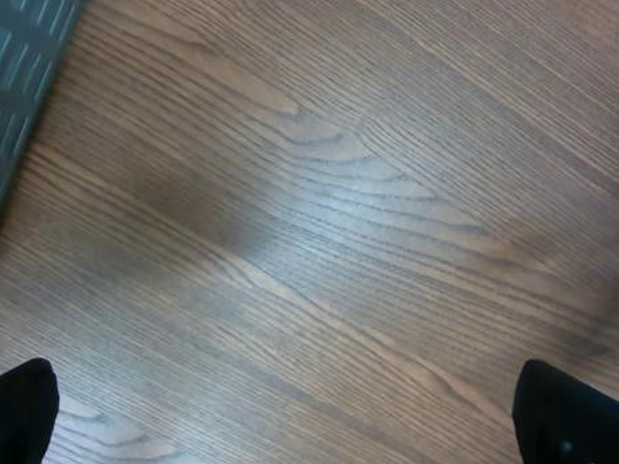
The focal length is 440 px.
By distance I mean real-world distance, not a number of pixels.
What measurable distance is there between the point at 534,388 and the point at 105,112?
309mm

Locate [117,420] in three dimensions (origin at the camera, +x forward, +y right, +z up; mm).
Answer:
(332, -151, -148)

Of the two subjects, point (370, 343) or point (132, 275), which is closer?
point (132, 275)

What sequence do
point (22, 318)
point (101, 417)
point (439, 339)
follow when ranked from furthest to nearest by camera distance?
point (439, 339)
point (101, 417)
point (22, 318)

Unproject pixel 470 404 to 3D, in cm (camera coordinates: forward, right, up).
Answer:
(38.9, 13.9, -14.9)

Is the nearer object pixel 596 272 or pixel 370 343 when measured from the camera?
pixel 370 343

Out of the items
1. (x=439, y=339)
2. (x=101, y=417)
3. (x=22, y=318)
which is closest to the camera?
(x=22, y=318)

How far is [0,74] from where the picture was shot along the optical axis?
0.201 metres

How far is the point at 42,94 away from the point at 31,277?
0.132 metres

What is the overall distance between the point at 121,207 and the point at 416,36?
0.844 feet

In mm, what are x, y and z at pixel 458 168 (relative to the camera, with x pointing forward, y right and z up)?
(358, 118, 51)

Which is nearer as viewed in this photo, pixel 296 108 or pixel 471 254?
pixel 296 108

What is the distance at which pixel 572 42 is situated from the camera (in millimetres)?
362

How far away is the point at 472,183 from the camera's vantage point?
0.362 metres

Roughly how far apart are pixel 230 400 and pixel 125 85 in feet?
0.833

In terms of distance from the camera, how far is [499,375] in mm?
391

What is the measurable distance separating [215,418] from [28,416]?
0.956 feet

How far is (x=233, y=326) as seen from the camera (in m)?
0.340

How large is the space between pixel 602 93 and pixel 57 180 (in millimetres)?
435

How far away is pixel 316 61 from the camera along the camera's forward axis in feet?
1.071

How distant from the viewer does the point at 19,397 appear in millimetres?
77

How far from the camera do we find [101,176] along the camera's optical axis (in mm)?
307

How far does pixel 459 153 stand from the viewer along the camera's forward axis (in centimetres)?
35.7
